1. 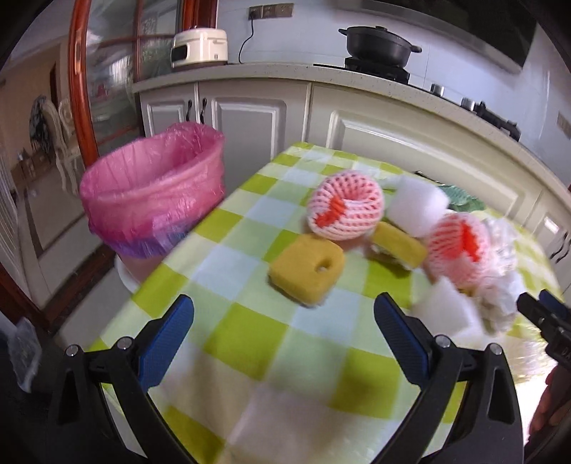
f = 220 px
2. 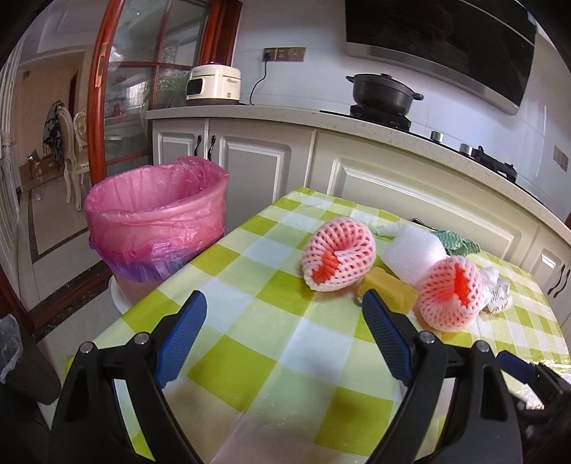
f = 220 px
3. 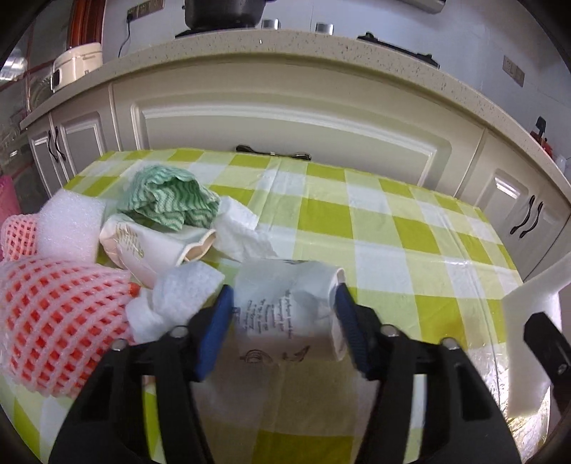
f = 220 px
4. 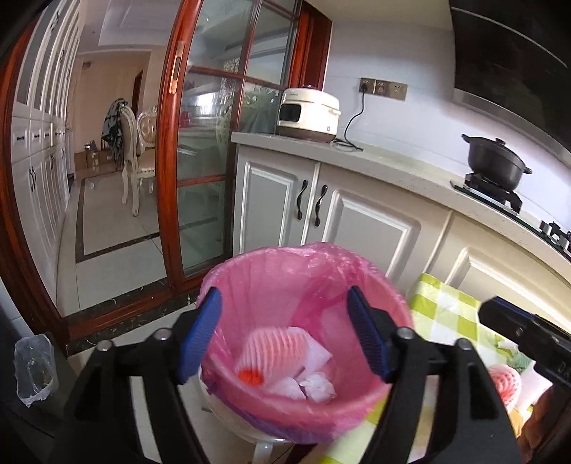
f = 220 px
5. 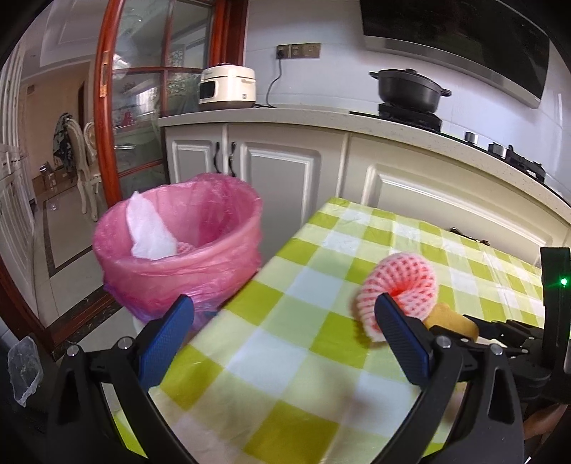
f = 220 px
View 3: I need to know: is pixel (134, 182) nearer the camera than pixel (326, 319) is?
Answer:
No
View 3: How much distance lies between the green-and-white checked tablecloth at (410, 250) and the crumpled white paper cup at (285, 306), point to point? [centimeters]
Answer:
17.3 centimeters
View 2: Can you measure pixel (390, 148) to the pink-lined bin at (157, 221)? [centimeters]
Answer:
50.1 centimeters
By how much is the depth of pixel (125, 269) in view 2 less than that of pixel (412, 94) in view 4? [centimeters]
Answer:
52.9 centimeters
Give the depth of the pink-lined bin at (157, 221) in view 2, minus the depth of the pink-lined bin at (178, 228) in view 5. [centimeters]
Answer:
-15.8 centimeters
